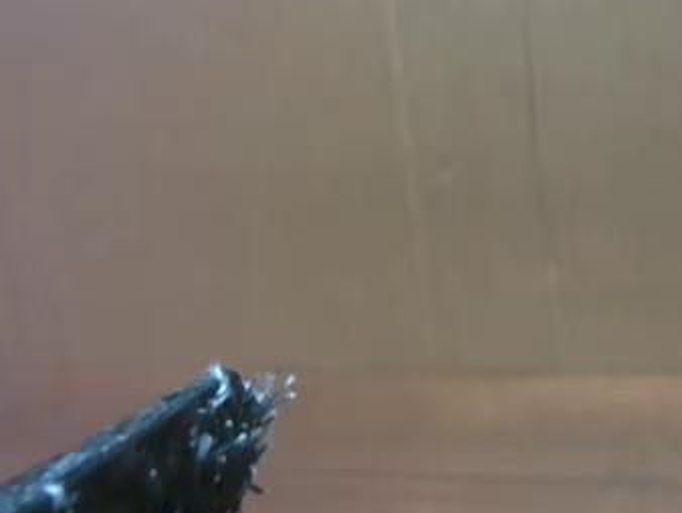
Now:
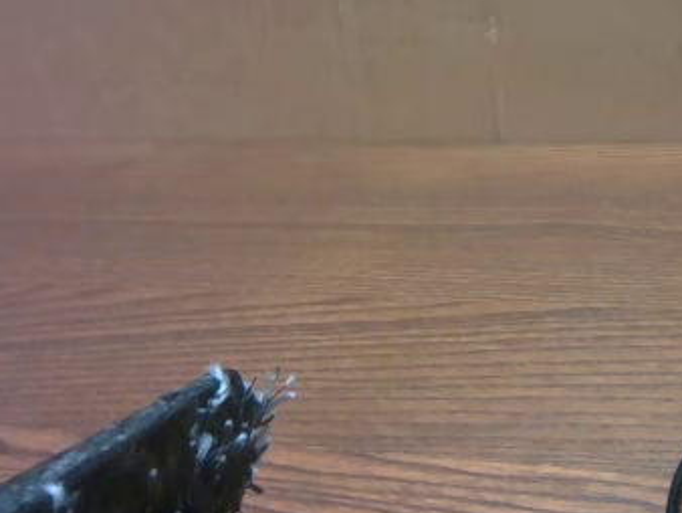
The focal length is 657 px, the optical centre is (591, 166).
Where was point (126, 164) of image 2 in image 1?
hidden
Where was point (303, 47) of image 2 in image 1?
[381, 284]
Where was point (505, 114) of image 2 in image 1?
[564, 344]
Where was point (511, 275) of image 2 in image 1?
out of view
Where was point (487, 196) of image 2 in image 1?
[550, 438]
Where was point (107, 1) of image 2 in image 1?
[214, 245]
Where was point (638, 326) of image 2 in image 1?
out of view
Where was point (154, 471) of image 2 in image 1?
on the gripper
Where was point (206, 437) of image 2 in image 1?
on the gripper
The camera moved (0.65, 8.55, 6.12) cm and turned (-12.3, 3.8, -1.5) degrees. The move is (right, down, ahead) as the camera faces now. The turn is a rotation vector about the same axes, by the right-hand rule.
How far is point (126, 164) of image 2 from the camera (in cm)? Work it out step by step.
Same point in image 1: hidden, so can't triangulate
Depth ≈ 64.9 cm
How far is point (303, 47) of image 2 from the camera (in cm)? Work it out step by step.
Same point in image 1: (381, 284)
Lens distortion: small
Without the rotation = (381, 284) rotated by (12.3, -3.8, 1.5) degrees = (334, 137)
Disparity in y = 137 - 47 = 90 px
Pixels from centre = 137 - 166 = -29 px
Depth = (focal length × move down - pixels from centre × move ahead) / disparity = (657 × 8.55 - (-29) × 6.12) / 90 = (5617.35 - (-177.48)) / 90 = 5794.83 / 90 = 64.4 cm
